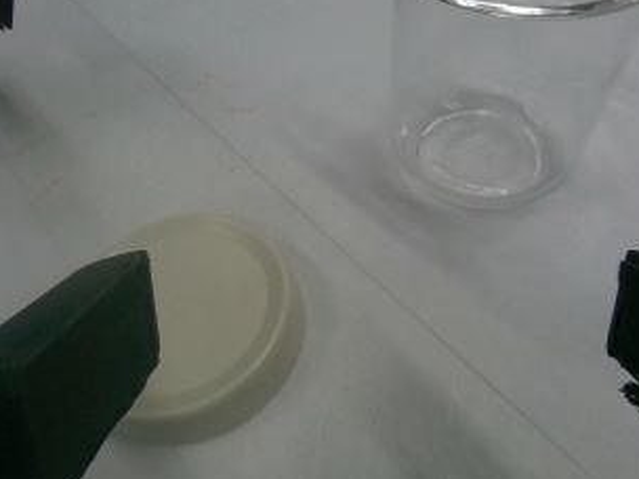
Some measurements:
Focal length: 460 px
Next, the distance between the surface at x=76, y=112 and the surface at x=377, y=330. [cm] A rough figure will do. 22
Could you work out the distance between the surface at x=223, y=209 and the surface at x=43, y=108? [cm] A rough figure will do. 15
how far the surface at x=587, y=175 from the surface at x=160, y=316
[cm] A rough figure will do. 19
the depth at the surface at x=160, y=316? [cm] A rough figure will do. 16
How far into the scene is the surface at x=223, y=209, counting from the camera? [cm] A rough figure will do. 21
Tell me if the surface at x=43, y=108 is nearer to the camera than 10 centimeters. no
